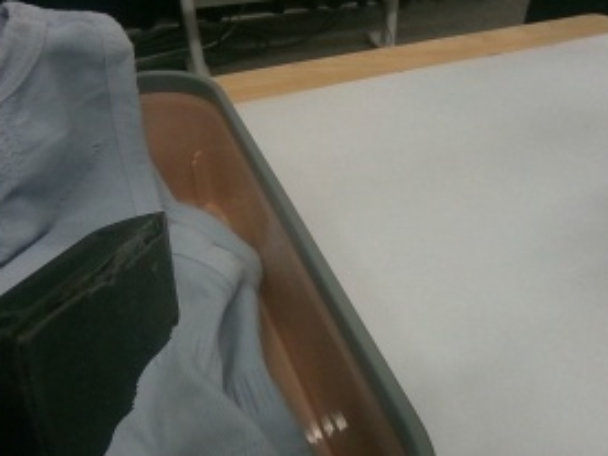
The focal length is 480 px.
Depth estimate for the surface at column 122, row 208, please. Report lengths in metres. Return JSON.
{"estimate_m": 0.270}
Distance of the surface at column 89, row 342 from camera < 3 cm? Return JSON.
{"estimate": false}
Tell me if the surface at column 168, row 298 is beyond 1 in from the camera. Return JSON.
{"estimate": true}
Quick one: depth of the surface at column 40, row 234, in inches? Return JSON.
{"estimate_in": 9.7}
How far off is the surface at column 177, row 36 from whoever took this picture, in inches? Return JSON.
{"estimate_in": 79.5}
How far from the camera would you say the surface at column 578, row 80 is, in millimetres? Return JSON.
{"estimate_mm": 444}
